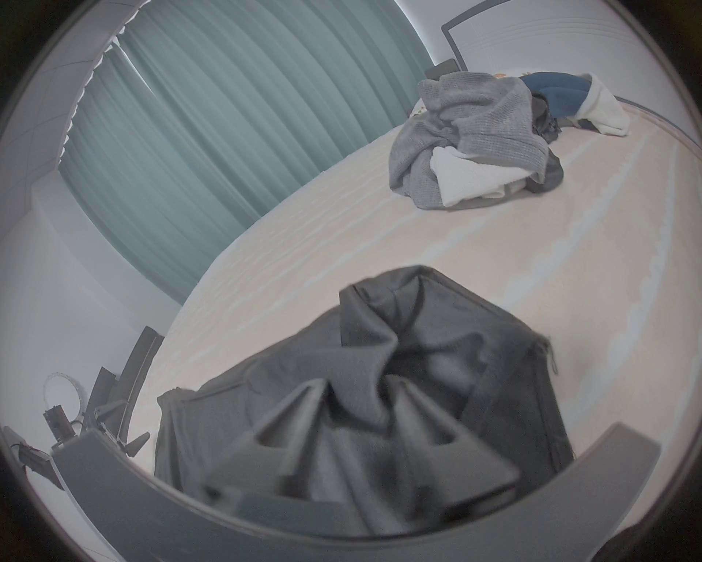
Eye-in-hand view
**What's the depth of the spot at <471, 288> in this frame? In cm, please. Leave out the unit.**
12.2

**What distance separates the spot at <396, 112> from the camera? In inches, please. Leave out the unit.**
40.1

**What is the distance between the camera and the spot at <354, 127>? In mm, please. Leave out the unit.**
1048

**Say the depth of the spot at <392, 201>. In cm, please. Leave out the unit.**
26.9

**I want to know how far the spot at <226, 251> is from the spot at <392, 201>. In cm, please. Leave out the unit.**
114.2

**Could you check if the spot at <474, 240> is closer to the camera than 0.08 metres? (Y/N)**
N

